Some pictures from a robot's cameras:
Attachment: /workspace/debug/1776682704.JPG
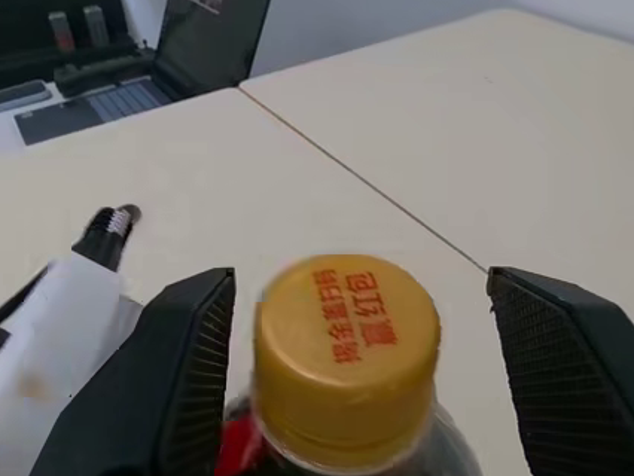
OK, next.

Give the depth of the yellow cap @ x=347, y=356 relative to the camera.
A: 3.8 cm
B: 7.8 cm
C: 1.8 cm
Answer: B
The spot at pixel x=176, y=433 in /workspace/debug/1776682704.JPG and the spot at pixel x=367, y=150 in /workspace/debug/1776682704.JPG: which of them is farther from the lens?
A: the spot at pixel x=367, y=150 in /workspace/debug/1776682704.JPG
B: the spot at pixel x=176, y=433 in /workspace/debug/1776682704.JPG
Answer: A
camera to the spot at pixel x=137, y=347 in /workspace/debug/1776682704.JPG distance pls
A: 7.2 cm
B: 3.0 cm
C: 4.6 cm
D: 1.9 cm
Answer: A
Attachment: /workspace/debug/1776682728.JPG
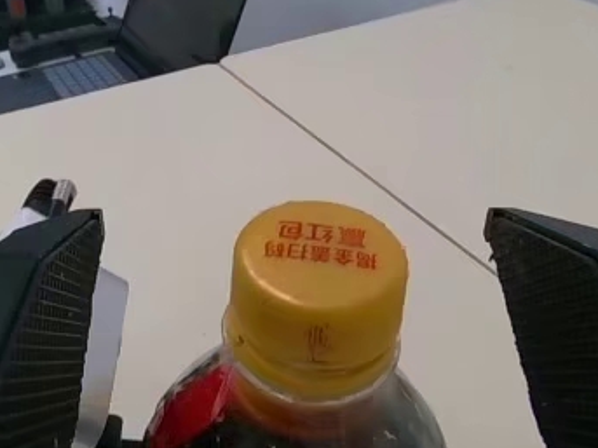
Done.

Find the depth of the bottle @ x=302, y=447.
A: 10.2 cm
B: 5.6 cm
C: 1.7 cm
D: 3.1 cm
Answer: A
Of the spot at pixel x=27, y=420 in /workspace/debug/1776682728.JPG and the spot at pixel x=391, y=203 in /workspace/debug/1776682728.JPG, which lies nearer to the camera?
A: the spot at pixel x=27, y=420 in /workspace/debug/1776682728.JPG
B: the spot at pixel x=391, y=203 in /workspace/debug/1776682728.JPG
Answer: A
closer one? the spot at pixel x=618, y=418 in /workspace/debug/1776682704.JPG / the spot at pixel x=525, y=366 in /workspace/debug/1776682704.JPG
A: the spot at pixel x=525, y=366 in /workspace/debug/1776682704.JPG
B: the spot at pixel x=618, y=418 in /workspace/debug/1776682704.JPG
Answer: B
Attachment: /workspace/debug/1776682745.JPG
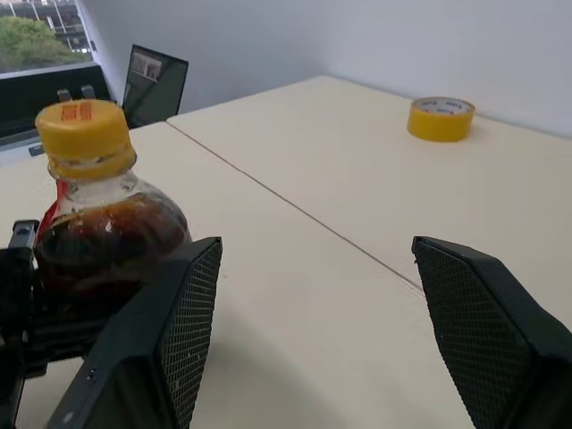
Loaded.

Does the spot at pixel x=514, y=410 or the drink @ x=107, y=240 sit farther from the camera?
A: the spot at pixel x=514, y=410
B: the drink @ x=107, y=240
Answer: B
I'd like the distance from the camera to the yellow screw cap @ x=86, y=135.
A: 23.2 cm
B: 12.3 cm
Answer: B
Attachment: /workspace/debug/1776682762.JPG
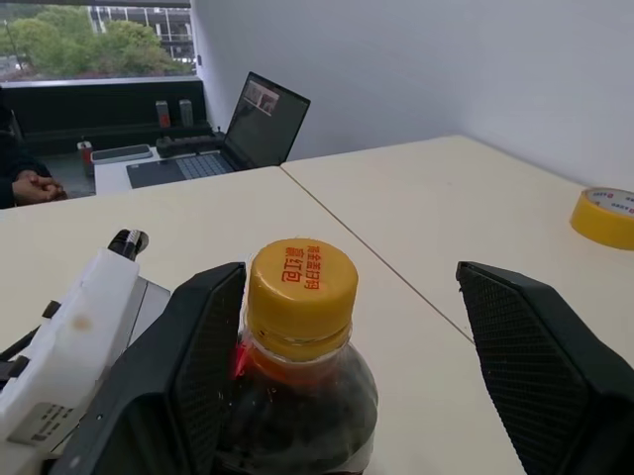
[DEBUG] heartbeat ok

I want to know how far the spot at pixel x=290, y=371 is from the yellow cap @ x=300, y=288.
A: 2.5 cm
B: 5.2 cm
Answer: A
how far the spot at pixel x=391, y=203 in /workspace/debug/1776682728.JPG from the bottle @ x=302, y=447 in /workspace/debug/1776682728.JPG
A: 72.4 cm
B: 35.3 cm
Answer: B
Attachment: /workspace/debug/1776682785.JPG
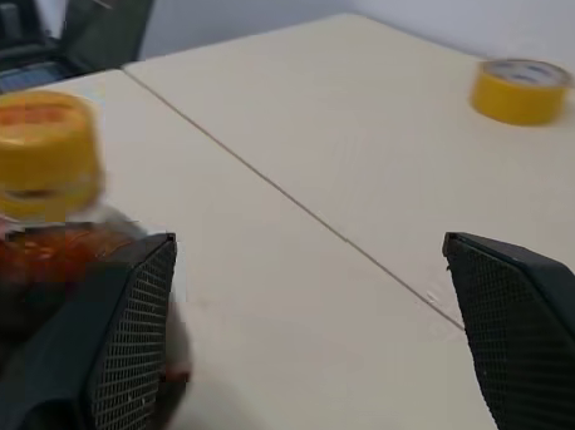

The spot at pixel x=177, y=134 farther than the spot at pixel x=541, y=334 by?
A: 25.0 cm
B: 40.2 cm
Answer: B
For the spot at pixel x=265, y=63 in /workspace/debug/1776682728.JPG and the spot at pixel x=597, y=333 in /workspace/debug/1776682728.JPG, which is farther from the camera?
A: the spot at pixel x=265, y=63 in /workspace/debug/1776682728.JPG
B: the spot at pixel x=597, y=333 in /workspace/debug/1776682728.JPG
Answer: A
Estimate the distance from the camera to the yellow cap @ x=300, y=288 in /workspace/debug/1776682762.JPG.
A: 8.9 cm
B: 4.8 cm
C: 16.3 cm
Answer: A
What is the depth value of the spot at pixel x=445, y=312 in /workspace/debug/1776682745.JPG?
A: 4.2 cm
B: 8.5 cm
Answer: B
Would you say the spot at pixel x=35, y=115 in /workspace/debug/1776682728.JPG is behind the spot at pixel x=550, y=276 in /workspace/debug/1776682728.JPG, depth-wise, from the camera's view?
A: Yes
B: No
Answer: A
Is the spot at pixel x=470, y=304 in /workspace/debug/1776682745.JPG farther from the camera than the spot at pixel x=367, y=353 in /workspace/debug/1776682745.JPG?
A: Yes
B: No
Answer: B
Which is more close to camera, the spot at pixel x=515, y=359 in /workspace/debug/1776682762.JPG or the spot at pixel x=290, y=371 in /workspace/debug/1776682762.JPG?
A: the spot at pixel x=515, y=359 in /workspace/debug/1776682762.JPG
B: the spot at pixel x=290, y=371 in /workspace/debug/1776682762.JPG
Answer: A
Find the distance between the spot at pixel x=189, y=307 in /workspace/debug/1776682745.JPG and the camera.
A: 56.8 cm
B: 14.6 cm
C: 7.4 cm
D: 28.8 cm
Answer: C
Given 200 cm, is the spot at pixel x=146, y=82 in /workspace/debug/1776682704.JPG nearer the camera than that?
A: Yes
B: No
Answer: A
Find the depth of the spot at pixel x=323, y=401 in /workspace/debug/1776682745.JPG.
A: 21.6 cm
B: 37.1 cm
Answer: A
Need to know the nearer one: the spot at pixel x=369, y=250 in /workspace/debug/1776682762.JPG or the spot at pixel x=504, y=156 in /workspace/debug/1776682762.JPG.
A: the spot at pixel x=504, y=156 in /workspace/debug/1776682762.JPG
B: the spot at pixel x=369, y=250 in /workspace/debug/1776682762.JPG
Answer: B
